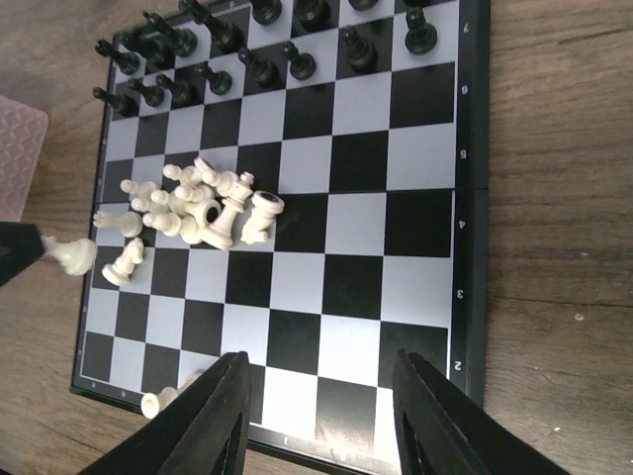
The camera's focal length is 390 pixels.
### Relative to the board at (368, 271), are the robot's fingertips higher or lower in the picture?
lower

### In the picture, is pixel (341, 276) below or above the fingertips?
above

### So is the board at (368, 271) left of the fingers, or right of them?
right

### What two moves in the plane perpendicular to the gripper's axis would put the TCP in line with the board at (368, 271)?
2.4 cm right and 2.6 cm down

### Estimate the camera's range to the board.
roughly 19.3 cm

